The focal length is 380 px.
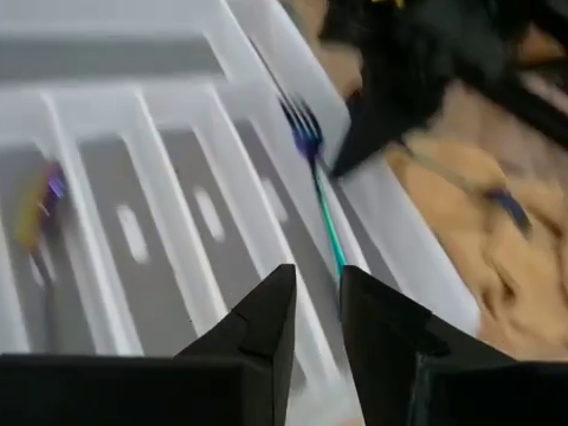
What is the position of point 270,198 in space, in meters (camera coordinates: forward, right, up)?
(0.323, -0.012, 0.012)

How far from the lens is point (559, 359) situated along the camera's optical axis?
0.37 meters

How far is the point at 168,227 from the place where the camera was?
0.28 m

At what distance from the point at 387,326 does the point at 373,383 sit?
0.01m

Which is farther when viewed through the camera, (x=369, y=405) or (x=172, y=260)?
(x=172, y=260)

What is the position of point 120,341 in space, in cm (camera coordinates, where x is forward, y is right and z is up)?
(21.6, -9.5, -7.4)

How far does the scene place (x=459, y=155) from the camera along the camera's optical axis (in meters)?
0.44

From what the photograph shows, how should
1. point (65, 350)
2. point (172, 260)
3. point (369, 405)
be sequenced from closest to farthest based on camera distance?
point (369, 405) < point (65, 350) < point (172, 260)

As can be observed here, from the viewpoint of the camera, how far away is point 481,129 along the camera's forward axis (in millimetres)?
534

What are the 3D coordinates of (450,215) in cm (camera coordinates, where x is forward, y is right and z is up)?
(38.7, 16.5, -0.3)

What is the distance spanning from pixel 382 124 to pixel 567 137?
498mm

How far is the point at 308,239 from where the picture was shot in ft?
1.03

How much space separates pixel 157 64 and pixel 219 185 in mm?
143

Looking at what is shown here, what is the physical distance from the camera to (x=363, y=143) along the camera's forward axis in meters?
0.26

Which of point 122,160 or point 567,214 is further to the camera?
point 567,214

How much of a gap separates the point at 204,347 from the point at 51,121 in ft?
0.84

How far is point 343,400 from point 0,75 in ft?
1.13

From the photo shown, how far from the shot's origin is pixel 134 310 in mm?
238

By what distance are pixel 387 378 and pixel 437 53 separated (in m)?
0.22

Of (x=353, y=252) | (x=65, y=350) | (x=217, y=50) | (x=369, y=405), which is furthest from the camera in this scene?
(x=217, y=50)

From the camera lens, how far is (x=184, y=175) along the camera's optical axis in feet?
1.00

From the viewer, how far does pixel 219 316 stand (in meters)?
0.25

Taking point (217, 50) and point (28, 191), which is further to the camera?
point (217, 50)
